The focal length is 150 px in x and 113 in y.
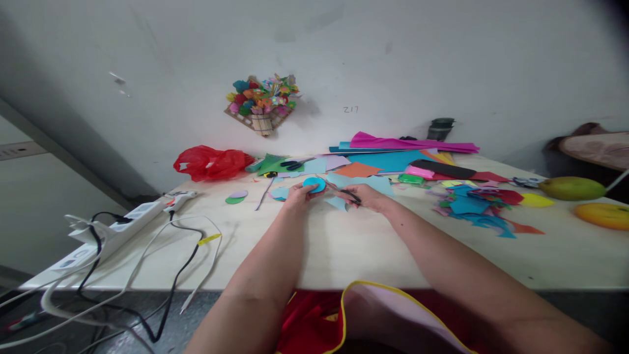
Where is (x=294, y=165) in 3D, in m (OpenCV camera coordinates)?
(-0.064, -0.061, 0.679)

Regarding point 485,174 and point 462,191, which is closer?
point 462,191

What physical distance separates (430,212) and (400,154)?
389mm

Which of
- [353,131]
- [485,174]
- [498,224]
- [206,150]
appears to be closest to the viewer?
[498,224]

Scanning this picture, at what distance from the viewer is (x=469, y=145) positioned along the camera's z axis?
0.65m

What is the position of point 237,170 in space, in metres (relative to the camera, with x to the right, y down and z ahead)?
(-0.290, -0.027, 0.624)

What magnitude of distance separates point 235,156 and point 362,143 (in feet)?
1.93

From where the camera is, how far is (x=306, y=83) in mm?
622

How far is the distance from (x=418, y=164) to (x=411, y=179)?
118mm

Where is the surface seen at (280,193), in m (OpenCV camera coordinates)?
(-0.087, 0.075, 0.476)

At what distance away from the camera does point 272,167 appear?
2.218 ft

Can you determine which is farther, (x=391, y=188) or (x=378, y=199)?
(x=391, y=188)

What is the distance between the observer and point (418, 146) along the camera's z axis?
2.182 feet

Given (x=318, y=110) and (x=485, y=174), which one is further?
(x=318, y=110)

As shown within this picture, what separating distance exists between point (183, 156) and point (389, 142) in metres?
0.87

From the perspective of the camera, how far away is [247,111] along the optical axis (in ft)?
2.14

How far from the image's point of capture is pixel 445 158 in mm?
599

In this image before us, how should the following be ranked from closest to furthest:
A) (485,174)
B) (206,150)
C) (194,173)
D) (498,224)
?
(498,224) → (485,174) → (194,173) → (206,150)

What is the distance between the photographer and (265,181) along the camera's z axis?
58.1cm

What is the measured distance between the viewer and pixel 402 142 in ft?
2.25

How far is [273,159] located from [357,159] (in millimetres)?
403

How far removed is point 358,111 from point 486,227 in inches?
25.81

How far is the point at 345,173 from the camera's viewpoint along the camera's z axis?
57.3cm
